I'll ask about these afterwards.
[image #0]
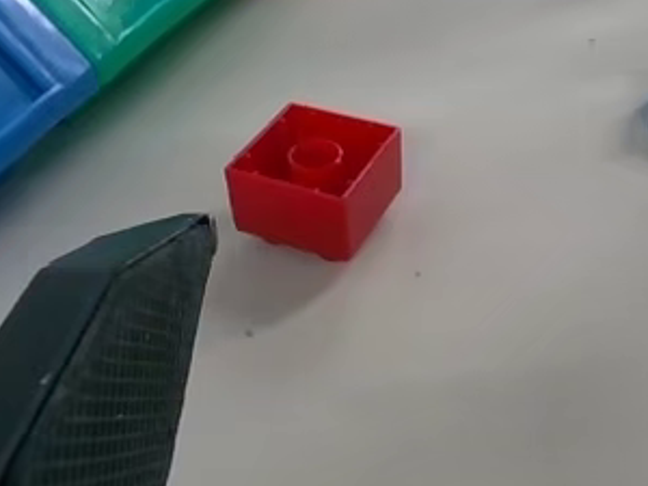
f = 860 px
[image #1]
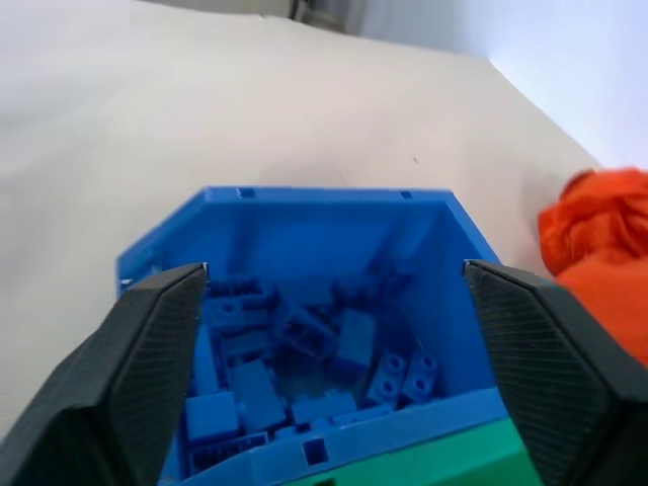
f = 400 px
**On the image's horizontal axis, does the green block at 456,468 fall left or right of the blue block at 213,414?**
right

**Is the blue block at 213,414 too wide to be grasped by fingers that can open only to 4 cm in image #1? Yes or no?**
No.

